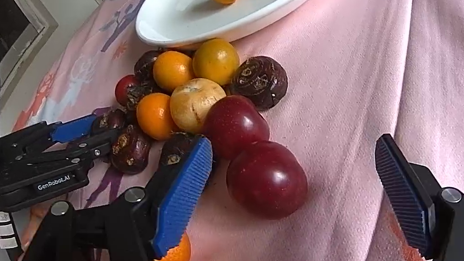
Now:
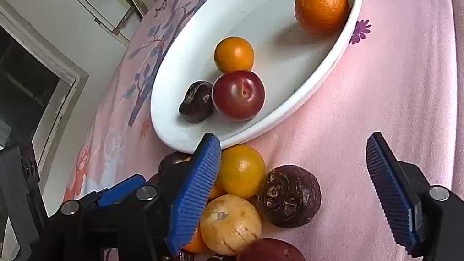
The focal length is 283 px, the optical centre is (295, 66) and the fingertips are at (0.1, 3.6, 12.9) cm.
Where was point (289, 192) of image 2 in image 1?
[262, 70]
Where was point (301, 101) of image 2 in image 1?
[279, 11]
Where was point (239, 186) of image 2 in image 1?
[215, 71]
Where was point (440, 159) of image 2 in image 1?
[393, 60]
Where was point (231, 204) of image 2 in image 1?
[205, 82]
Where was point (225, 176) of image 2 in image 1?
[204, 59]
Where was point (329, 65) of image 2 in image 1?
out of view
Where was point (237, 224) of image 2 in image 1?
[208, 93]
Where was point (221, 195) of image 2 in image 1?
[196, 77]
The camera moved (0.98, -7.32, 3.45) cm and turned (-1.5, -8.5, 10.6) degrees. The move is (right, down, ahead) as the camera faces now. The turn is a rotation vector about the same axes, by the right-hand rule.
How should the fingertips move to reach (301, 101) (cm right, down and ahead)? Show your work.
Same point in image 1: (279, 11)
Lens distortion: small
With the camera's turn undone = (279, 11) rotated by (1.5, 8.5, -10.6) degrees = (310, 3)
Parallax in y = 3 − 101 = -98 px
Pixels from centre = 3 − 66 = -63 px
Depth = (focal length × move down − pixels from centre × move ahead) ÷ parallax = (283 × (-7.32) − (-63) × 3.45) ÷ (-98) = (-2071.56 − (-217.35)) ÷ (-98) = -1854.21 ÷ (-98) = 18.9 cm
Right of the camera = (x − centre x) × depth ÷ focal length = (301 − 295) × 18.9 ÷ 283 = 0.4 cm
Down from the camera = (y − centre y) × depth ÷ focal length = (101 − 66) × 18.9 ÷ 283 = 2.3 cm
From the fingertips = (right, down, depth) − fingertips = (0.4, 2.3, 18.9) − (0.1, 3.6, 12.9) = (0.3, -1.3, 6.0) cm
If I closed now, would that point be between the fingertips? no
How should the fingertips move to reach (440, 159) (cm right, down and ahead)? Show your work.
Same point in image 1: (393, 60)
Lens distortion: too large to triangulate
Estimated depth ≈ 13.3 cm
Right of the camera ≈ 7.9 cm
Down from the camera ≈ 5.1 cm
From the fingertips = (right, down, depth) − fingertips = (7.9, 5.1, 13.3) − (0.1, 3.6, 12.9) = (7.8, 1.5, 0.4) cm
If I closed now, would that point be between the fingertips? no
